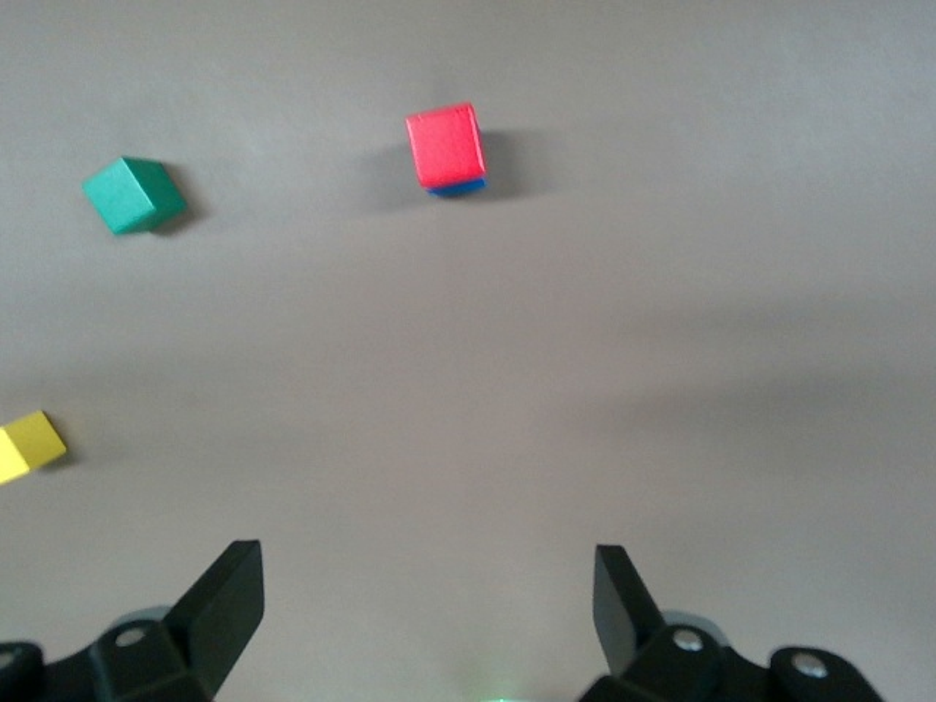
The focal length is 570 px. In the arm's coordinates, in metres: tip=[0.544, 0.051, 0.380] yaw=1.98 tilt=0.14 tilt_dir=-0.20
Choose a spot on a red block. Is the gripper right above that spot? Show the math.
Red block: pixel (443, 135)
Where the gripper would land: (487, 324)
Gap right in the image ~ -0.027 m
Gap up in the image ~ 0.158 m
Image right, in the arm's axes = (cos(yaw), sin(yaw)) = (cos(1.98), sin(1.98)) = (-0.398, 0.917)
Image up, in the arm's axes = (-sin(yaw), cos(yaw)) = (-0.917, -0.398)
Move = gap right * image right + gap up * image up = -0.027 * (-0.398, 0.917) + 0.158 * (-0.917, -0.398) = (-0.134, -0.088) m
Target = tip + move = (0.544, 0.051) + (-0.134, -0.088) = (0.410, -0.037) m
Length of the move = sqrt((-0.134)**2 + (-0.088)**2) = 0.160 m
Lined up (within 0.02 m)? 0.160 >= 0.02, so no
